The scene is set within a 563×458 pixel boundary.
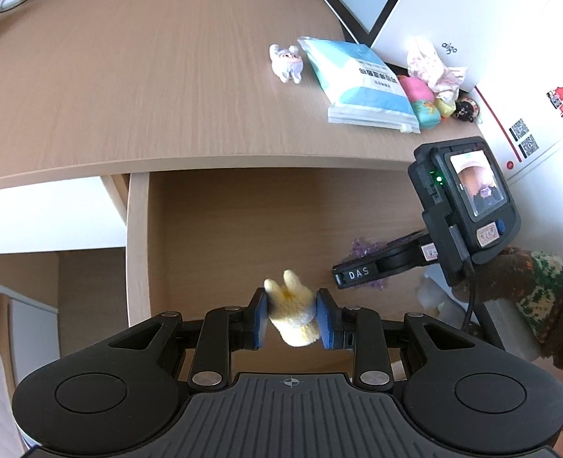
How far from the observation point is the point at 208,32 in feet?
0.812

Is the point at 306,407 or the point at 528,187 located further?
the point at 528,187

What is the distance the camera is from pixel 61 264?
0.824 meters

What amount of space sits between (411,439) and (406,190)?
0.354 m

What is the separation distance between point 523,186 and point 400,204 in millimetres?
177

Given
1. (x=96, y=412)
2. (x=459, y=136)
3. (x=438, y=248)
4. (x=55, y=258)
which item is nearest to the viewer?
(x=96, y=412)

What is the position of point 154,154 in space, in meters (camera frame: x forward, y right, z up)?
(0.174, -0.088, 0.051)

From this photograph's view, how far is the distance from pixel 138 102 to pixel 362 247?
261 millimetres

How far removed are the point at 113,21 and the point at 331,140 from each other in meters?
0.314

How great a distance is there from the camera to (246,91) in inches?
8.59

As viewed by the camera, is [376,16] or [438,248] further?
[376,16]

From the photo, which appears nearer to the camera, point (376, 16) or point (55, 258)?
point (376, 16)

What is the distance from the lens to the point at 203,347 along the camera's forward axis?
2.86 inches

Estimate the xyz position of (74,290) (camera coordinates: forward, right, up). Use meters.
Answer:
(0.809, -0.773, -0.227)

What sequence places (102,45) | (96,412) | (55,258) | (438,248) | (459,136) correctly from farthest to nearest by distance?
(55,258)
(459,136)
(102,45)
(438,248)
(96,412)

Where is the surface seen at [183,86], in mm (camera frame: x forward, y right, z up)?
(205, -84, 120)

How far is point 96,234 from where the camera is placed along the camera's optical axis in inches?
9.23

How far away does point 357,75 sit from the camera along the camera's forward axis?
0.657ft

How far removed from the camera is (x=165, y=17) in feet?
0.811

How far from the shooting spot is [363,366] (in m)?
0.063

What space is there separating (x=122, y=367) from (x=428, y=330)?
0.093 m

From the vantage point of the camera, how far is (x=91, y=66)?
0.630ft

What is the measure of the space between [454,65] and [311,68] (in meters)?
0.192
